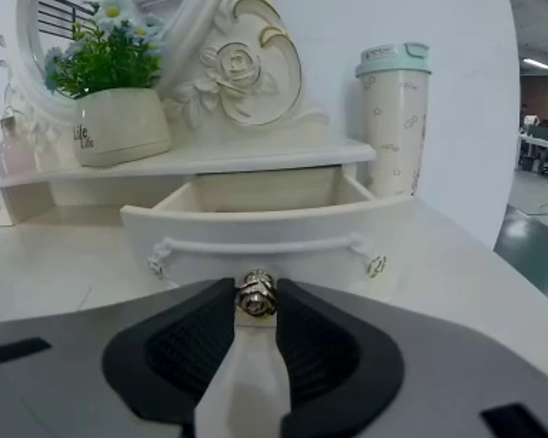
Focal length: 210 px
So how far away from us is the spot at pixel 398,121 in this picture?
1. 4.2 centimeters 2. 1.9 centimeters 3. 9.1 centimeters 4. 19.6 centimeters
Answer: 4.
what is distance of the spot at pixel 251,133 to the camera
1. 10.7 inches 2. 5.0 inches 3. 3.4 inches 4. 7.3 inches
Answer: 1.
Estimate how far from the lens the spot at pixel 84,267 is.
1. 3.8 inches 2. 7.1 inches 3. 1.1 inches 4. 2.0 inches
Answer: 2.
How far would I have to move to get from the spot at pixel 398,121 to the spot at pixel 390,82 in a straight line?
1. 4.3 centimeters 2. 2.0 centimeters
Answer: 1.
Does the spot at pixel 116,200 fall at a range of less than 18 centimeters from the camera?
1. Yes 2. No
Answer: 2.
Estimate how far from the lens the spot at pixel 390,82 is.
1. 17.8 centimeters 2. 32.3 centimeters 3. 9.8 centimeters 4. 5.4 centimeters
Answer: 1.
